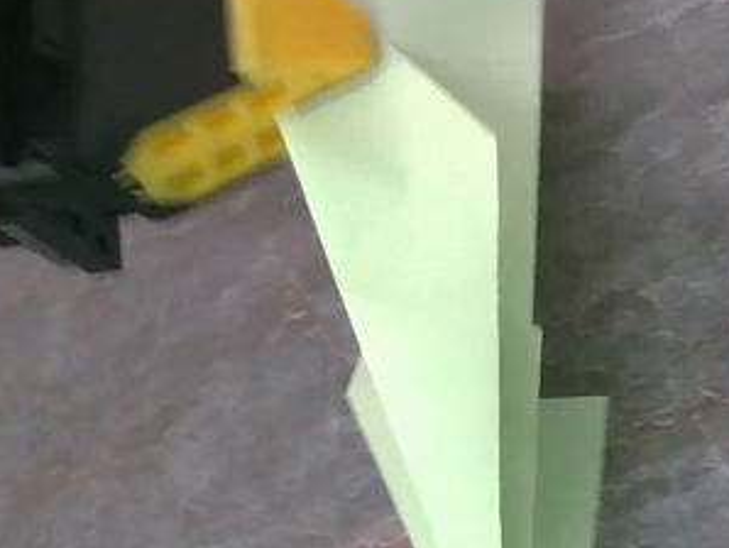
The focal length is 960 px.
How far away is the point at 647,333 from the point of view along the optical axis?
0.749 ft

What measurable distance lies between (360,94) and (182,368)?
7.53 inches

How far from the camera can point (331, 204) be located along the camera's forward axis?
0.751 ft

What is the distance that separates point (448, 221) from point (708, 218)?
0.06m

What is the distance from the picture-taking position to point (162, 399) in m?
0.40

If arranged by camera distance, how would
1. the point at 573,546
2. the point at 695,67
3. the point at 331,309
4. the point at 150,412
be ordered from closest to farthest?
the point at 573,546, the point at 695,67, the point at 331,309, the point at 150,412

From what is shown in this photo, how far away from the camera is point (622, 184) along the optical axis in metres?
0.25

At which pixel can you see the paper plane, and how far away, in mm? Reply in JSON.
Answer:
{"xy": [456, 333], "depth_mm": 210}

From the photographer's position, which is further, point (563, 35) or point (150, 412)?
point (150, 412)

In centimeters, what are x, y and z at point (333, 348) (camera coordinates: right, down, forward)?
(-0.9, 2.5, 32.2)

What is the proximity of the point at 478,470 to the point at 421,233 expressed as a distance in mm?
55

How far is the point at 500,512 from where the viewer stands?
202 millimetres

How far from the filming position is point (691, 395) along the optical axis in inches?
8.39

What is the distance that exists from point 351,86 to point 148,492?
0.21 meters

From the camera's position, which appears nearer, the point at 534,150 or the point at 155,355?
the point at 534,150

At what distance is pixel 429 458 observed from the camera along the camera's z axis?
208 mm

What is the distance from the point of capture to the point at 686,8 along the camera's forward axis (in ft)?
0.82

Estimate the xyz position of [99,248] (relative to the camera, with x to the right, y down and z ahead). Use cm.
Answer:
(-6.8, -0.6, 26.6)
